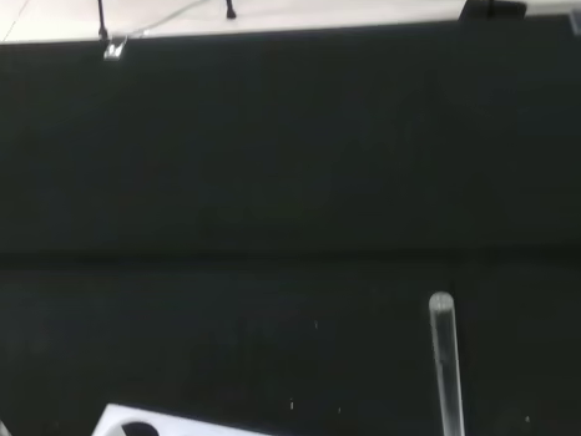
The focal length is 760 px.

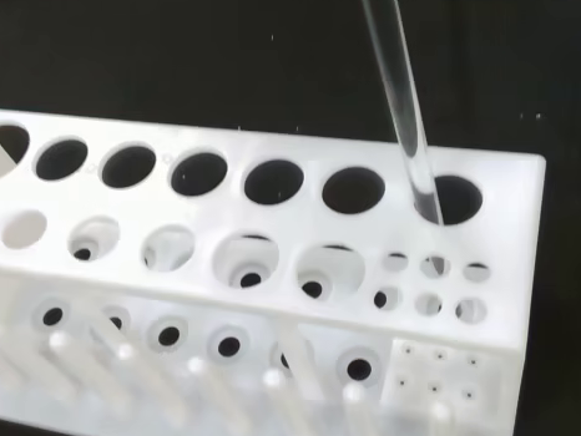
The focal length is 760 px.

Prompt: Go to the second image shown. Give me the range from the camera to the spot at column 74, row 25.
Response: 46.6 cm

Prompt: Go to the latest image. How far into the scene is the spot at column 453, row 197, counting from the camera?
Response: 25.3 cm

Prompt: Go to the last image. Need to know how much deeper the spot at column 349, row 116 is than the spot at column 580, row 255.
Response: 6.5 cm

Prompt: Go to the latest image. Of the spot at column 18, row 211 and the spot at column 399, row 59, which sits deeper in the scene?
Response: The spot at column 18, row 211

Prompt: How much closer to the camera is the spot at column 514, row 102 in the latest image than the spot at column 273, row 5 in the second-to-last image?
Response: 195.1 cm

